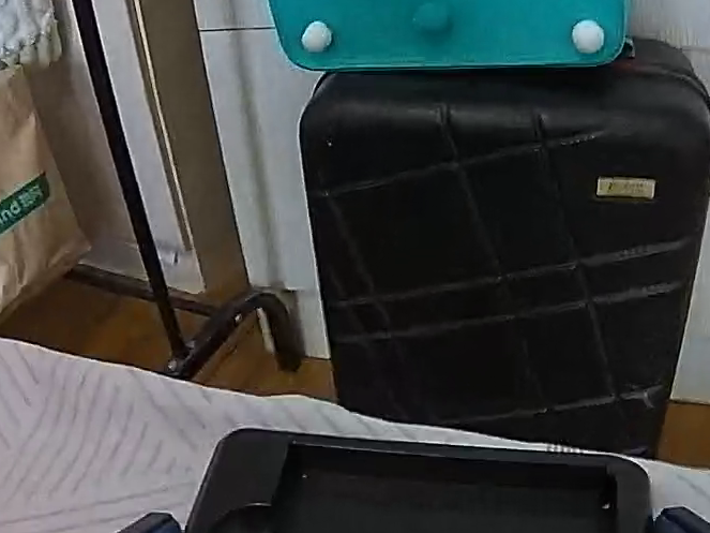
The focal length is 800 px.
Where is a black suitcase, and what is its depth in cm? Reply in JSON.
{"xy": [505, 225], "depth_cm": 67.4}
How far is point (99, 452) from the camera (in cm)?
17.6
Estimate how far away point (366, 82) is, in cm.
67.0
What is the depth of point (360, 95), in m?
0.656
